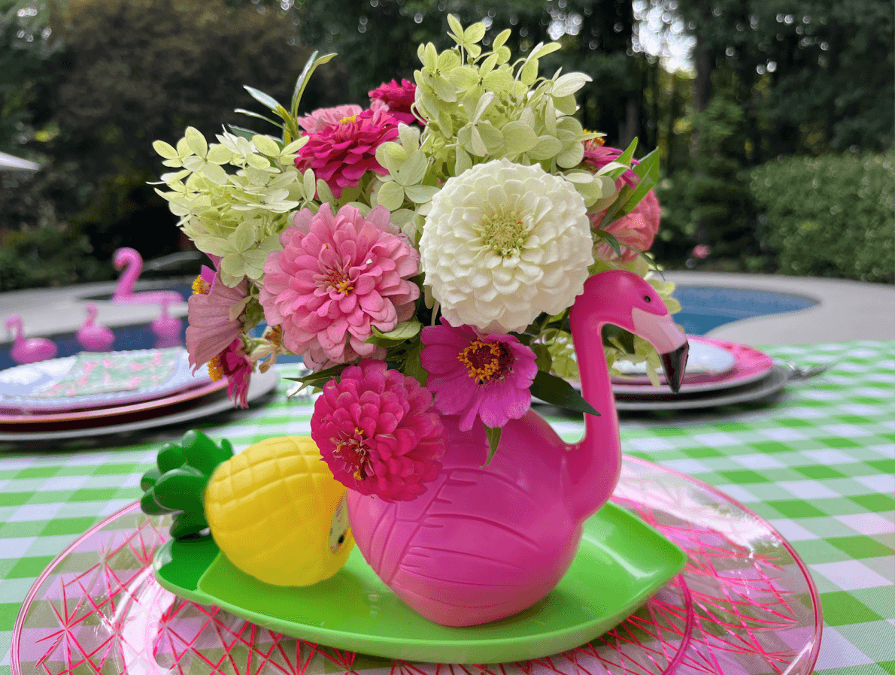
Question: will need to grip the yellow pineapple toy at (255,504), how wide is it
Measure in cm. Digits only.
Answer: 6.5

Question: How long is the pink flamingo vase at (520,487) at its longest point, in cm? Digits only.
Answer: 16.9

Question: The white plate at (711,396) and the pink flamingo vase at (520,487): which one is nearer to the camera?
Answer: pink flamingo vase

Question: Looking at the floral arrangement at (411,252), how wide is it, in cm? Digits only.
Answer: 19.6

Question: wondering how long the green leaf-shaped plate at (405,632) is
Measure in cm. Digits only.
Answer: 24.1

